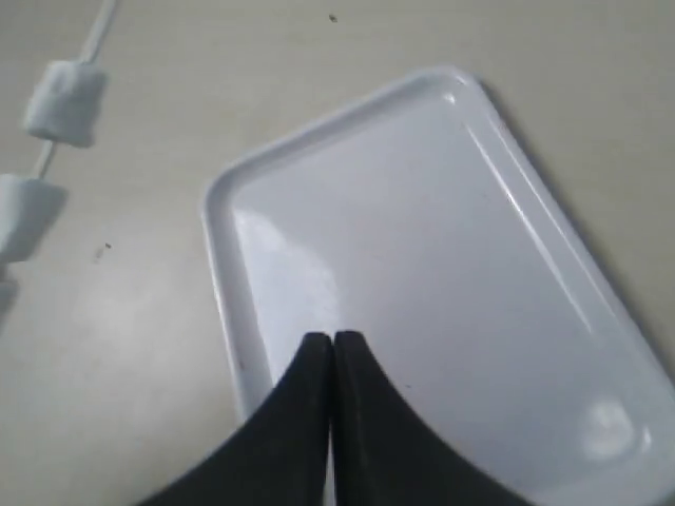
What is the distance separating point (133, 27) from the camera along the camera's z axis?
19.14 inches

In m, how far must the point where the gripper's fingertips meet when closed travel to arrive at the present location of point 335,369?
0.023

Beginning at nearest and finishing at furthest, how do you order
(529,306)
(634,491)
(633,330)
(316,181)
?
(634,491) < (633,330) < (529,306) < (316,181)

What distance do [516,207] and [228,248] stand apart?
17.6cm

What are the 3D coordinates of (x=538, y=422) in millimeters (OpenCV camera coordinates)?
(91, 86, 235)

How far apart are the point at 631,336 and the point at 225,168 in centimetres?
25.6

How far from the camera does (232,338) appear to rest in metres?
0.301

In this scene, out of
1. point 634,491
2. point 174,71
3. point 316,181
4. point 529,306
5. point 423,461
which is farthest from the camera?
point 174,71

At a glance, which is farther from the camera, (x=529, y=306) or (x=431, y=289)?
(x=431, y=289)

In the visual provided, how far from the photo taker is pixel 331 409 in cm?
10.0

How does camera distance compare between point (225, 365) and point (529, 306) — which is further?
point (225, 365)

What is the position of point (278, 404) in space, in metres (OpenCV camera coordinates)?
(-0.009, 0.028, 0.085)

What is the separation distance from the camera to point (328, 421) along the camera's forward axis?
3.68 inches

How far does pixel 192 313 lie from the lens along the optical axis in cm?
32.6

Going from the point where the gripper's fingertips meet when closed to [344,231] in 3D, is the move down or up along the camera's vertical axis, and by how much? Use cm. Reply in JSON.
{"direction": "up", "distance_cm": 3.2}

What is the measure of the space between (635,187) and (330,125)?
0.179m

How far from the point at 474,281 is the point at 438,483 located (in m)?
0.217

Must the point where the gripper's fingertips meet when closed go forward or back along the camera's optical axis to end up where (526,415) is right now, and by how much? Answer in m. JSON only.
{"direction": "forward", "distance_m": 0.118}

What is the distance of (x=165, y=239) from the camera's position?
0.359m

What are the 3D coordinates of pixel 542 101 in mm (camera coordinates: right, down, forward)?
(123, -77, 310)

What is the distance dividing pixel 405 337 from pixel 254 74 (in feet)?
0.796

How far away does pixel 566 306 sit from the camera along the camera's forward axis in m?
0.252

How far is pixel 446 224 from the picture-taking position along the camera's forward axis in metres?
0.291

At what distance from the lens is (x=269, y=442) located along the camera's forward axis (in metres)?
0.073

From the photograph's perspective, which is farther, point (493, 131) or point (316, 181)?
point (316, 181)

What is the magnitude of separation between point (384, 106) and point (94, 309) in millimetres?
236

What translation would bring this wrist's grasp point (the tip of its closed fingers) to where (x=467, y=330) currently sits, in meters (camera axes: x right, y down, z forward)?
(0.067, 0.018, 0.142)
